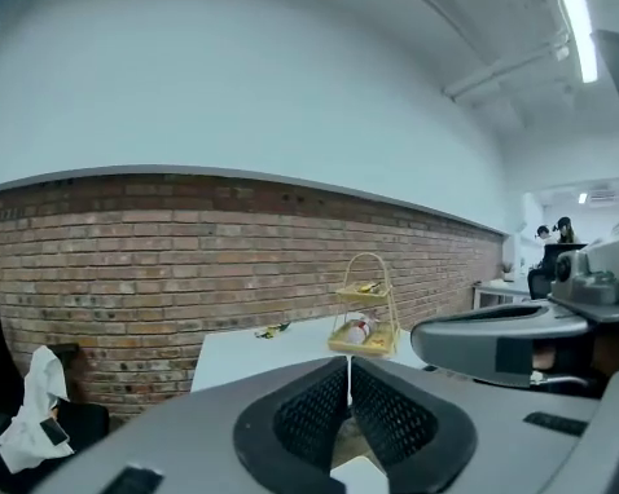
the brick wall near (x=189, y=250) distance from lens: 78.8 cm
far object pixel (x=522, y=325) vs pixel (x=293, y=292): pixel (x=293, y=292)
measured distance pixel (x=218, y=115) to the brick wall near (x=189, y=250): 56.1 cm
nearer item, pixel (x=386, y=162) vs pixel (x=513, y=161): pixel (x=386, y=162)
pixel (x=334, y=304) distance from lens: 101.4 cm
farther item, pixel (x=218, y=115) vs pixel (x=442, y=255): pixel (x=442, y=255)
